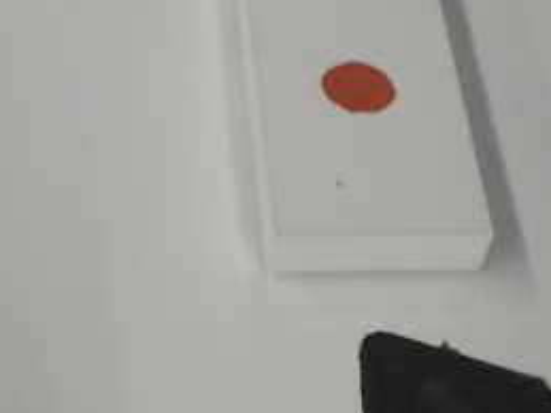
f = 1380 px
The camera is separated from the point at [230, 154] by 38.0 cm.
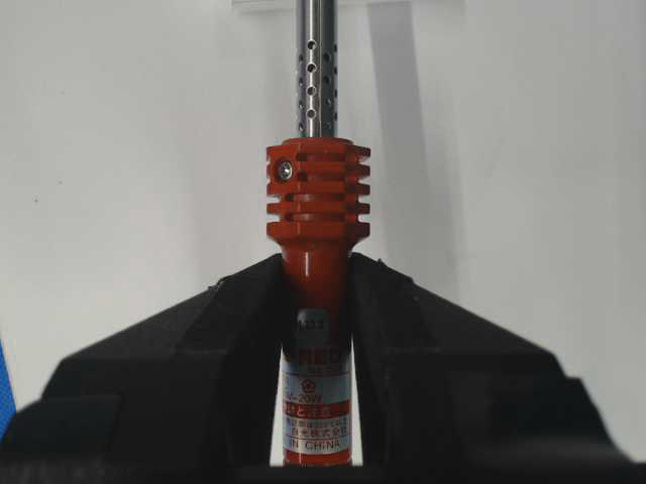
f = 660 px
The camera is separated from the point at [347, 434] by 15.1 cm.
